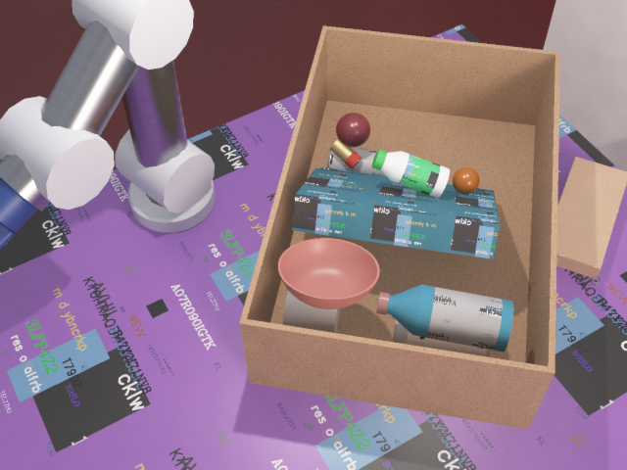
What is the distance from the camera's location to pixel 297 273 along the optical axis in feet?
3.81

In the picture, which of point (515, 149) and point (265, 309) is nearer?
point (265, 309)

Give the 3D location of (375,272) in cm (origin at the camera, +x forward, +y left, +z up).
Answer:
(112.8, -8.6, -5.2)

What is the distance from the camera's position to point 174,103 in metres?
1.20

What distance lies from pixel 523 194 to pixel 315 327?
0.45 m

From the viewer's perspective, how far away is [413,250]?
1328 mm

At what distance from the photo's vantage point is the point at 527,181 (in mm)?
1410

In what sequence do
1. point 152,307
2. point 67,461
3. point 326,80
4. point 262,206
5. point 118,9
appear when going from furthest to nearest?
point 326,80
point 262,206
point 152,307
point 67,461
point 118,9

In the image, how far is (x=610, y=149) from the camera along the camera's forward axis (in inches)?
72.68

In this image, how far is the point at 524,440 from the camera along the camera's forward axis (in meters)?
1.14

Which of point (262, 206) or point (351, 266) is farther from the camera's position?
point (262, 206)

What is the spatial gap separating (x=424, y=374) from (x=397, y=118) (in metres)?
0.58

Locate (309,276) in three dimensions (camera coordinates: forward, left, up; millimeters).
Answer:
(1169, 6, -59)

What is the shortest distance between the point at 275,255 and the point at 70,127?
0.34 m

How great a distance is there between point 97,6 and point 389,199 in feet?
1.60

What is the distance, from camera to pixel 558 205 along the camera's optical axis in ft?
4.41

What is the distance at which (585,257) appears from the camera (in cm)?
128.1
